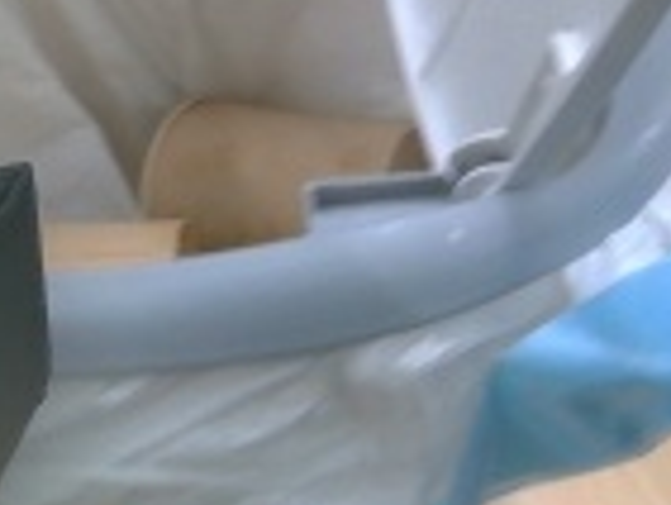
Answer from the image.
The photo places the brown paper cup @ x=259, y=169 at a depth of 0.328 m.
The range from the camera to the surface at x=573, y=273 is 0.152 m.
The surface at x=245, y=407 is at a depth of 0.154 m.
The surface at x=525, y=264 lies at roughly 0.149 m from the camera.
The surface at x=625, y=154 appears at a camera distance of 0.154 m.
The distance between the camera and the surface at x=597, y=207 comes out to 0.152 m.
The surface at x=535, y=321 has a depth from the camera of 0.148 m.
From the viewpoint of this photo, the surface at x=273, y=278 is 0.144 m away.
